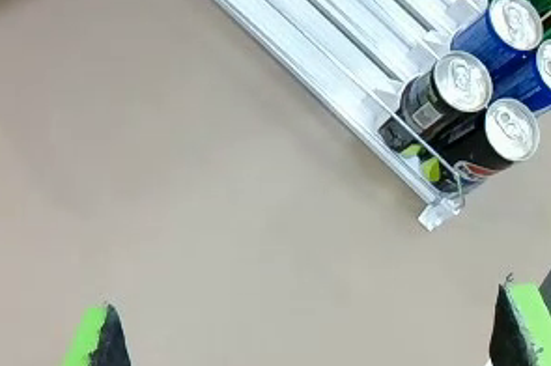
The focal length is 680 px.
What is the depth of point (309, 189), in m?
0.587
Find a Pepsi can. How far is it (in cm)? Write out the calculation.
Pixel: (503, 38)
Edge pixels: (480, 15), (524, 59)
Apparent size = sqrt((524 - 480)^2 + (59 - 15)^2) = 62 px
True size ≈ 5.1 cm
Distance from the camera = focal length * true size / apparent size = 680 * 5.1 / 62 = 55.9 cm
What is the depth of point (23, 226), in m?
0.518
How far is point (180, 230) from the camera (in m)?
0.548
